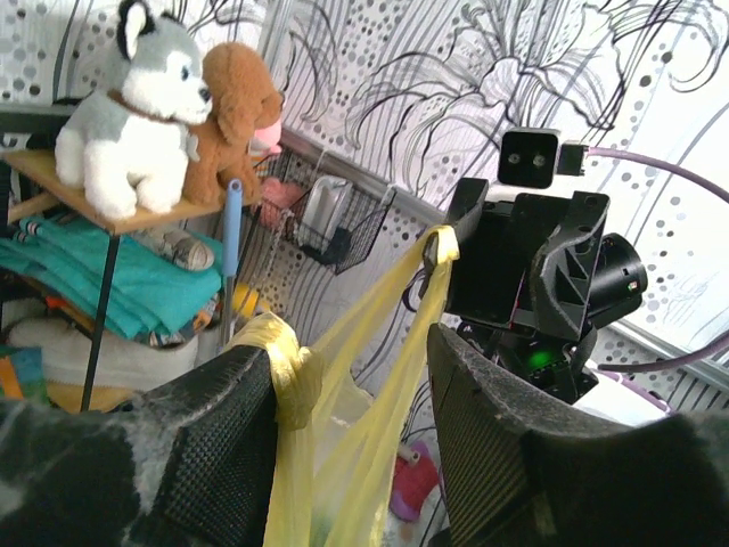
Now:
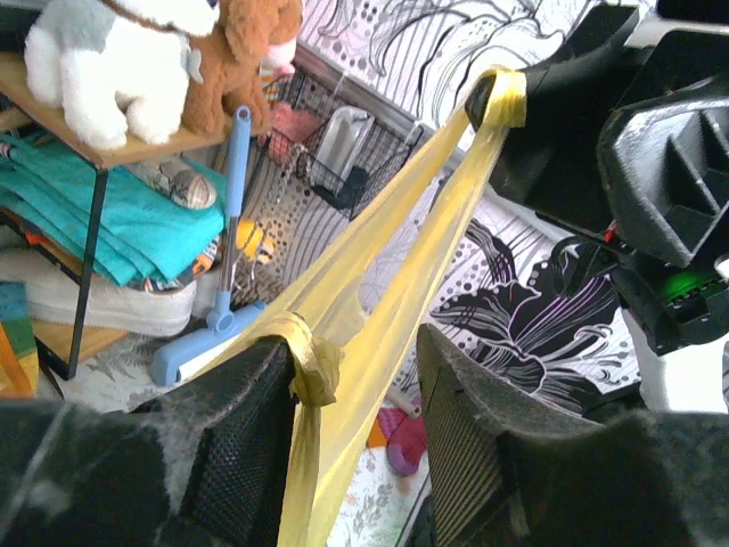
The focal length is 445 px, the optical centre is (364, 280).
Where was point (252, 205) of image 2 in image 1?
[250, 272]
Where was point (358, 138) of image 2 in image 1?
[337, 201]
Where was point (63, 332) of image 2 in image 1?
[75, 392]
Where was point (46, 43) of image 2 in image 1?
[73, 139]
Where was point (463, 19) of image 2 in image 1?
[420, 98]
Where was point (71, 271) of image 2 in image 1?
[84, 329]
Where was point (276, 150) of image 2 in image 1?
[267, 218]
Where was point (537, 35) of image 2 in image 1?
[483, 105]
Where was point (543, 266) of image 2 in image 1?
hidden
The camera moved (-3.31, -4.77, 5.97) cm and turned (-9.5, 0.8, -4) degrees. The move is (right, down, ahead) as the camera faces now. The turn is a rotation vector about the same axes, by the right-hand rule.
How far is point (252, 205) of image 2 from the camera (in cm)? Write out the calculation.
Match in image 1: (250, 272)
Lens distortion: small
Corrected for the turn = (250, 272) rotated by (9.5, -0.8, 4) degrees = (245, 189)
Shift in y = 189 − 205 = -16 px
Pixels from centre = 189 − 280 = -91 px
Depth = (focal length × move down − pixels from centre × move ahead) ÷ shift = (445 × (-4.77) − (-91) × 5.97) ÷ (-16) = (-2122.65 − (-543.27)) ÷ (-16) = -1579.38 ÷ (-16) = 98.7 cm
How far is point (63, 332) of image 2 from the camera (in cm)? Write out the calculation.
Match in image 1: (75, 392)
Lens distortion: small
Corrected for the turn = (75, 392) rotated by (9.5, -0.8, 4) degrees = (69, 297)
Shift in y = 297 − 332 = -35 px
Pixels from centre = 297 − 280 = 17 px
Depth = (focal length × move down − pixels from centre × move ahead) ÷ shift = (445 × (-4.77) − 17 × 5.97) ÷ (-35) = (-2122.65 − 101.49) ÷ (-35) = -2224.14 ÷ (-35) = 63.5 cm
